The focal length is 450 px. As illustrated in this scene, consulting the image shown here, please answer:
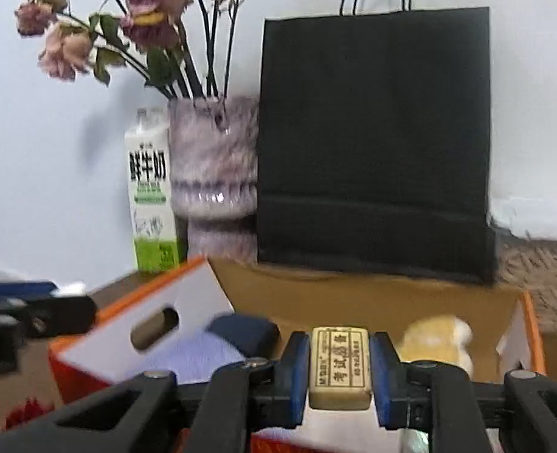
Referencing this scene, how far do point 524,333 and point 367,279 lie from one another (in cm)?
15.4

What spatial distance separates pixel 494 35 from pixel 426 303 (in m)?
0.32

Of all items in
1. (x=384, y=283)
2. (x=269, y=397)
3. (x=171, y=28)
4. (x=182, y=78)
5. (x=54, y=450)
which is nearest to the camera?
(x=54, y=450)

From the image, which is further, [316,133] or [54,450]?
[316,133]

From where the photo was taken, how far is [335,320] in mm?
437

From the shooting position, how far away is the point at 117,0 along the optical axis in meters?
0.67

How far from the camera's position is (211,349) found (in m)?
0.36

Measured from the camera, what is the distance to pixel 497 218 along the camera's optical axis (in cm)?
39.4

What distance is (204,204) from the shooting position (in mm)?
533

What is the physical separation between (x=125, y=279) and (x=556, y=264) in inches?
21.43

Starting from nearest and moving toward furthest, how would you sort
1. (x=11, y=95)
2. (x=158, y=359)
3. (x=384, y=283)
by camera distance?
(x=158, y=359)
(x=384, y=283)
(x=11, y=95)

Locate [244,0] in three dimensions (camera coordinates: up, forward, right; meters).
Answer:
(0.314, 0.577, -0.056)

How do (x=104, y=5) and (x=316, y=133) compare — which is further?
(x=104, y=5)

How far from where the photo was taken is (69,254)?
3.000 ft

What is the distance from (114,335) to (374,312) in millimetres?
236

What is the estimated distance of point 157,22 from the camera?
0.42m

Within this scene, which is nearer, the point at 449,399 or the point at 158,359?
the point at 449,399

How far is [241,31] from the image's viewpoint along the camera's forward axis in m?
0.59

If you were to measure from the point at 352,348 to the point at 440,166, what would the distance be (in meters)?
0.33

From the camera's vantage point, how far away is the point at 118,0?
0.67 meters

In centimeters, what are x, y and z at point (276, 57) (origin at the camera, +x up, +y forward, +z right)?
(18.4, 47.2, -0.6)

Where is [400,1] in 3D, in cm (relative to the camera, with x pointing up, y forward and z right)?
(27.5, 48.7, 14.0)

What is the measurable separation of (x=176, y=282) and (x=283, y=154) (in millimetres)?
179
